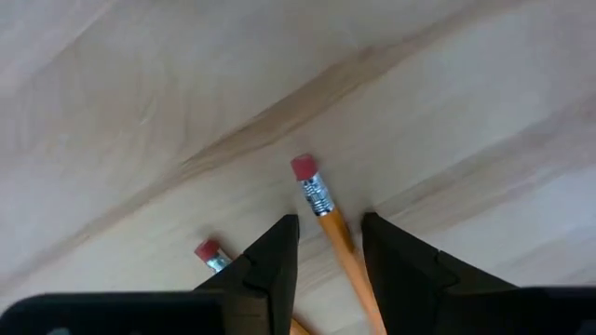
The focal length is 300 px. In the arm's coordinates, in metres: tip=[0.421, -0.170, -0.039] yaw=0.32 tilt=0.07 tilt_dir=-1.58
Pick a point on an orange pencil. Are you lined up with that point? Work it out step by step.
Orange pencil: at (304, 167)
Going straight down, the gripper lands at: (328, 223)
Gap right in the picture ≈ -0.008 m
Gap up in the picture ≈ 0.024 m
Picture right, in the arm's axes = (cos(yaw), sin(yaw)) = (cos(0.32), sin(0.32)) = (0.949, 0.315)
Picture up, in the arm's axes = (-sin(yaw), cos(yaw)) = (-0.315, 0.949)
Move = gap right * picture right + gap up * picture up = -0.008 * (0.949, 0.315) + 0.024 * (-0.315, 0.949) = (-0.015, 0.020) m
Goal = tip + move = (0.421, -0.170) + (-0.015, 0.020) = (0.406, -0.150) m
Distance to move = sqrt((-0.015)^2 + 0.020^2) = 0.025 m
Lined up (within 0.02 m)? 0.025 >= 0.02, so no
